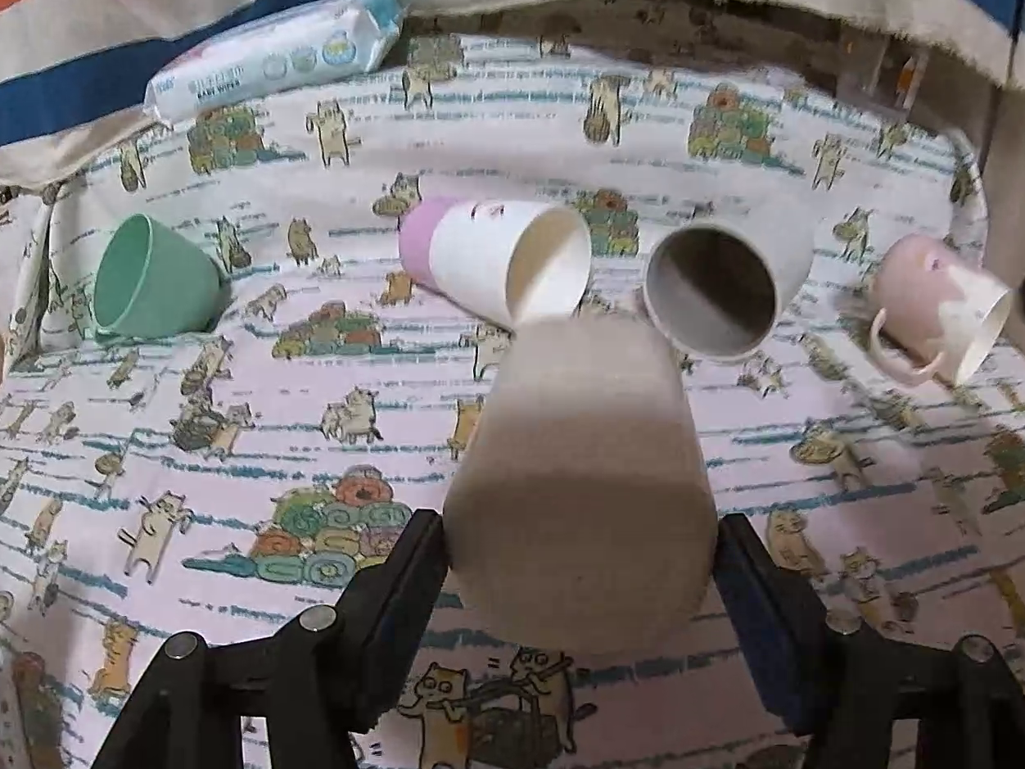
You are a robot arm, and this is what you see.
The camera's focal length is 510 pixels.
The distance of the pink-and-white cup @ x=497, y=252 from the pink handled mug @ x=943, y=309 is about 11.2in.
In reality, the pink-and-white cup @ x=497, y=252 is 2.8in wide.
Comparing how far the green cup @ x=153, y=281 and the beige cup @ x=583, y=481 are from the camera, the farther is the green cup.
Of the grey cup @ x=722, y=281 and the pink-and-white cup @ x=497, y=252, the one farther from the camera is the grey cup.
